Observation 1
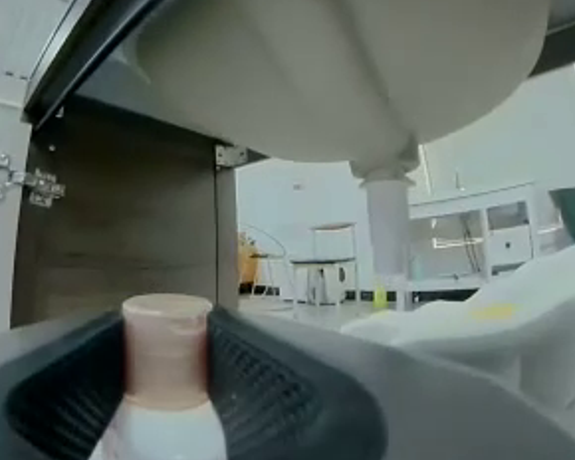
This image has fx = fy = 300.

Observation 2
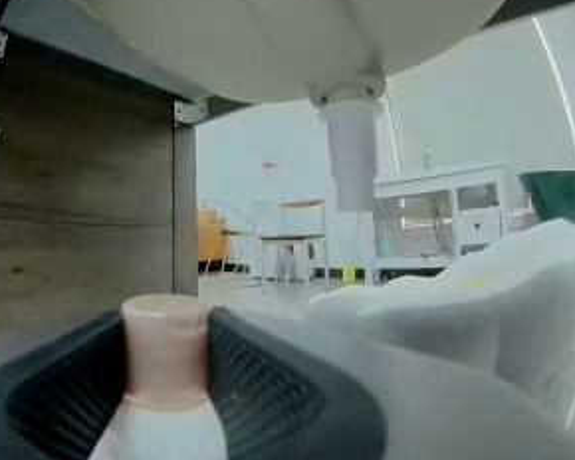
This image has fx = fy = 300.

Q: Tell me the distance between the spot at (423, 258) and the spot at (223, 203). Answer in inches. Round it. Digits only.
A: 87
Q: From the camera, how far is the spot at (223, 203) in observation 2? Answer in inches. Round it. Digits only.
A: 138
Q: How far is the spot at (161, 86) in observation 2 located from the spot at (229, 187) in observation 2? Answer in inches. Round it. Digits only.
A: 119
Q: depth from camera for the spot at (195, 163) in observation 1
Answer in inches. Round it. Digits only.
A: 22
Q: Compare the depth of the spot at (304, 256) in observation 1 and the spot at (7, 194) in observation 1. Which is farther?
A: spot at (304, 256) in observation 1
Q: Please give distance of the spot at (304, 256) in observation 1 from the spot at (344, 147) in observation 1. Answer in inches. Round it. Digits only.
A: 105
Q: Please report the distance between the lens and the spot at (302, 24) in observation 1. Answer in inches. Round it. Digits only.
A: 7
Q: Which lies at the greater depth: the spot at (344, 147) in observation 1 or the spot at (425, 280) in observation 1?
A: spot at (425, 280) in observation 1
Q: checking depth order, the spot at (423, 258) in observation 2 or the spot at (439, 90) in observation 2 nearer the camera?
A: spot at (423, 258) in observation 2
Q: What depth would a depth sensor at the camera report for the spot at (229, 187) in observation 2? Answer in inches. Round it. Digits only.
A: 137
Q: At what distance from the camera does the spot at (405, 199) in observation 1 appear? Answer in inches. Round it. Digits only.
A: 12
